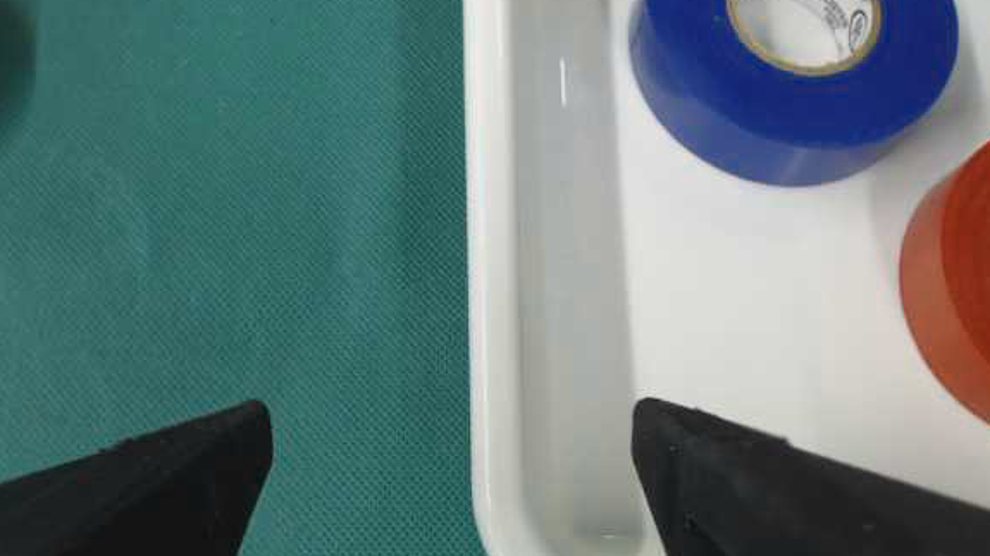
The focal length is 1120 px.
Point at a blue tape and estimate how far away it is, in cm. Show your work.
Location: (770, 124)
Edges: (636, 73), (951, 73)
Apparent size = 951 - 636 = 315 px
Physical size ~ 7.1 cm
Depth = focal length * physical size / apparent size = 1120 * 7.1 / 315 = 25.2 cm
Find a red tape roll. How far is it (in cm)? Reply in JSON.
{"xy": [958, 245], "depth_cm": 24.4}
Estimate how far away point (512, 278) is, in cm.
21.0
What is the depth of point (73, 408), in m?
0.24
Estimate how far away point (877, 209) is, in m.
0.27
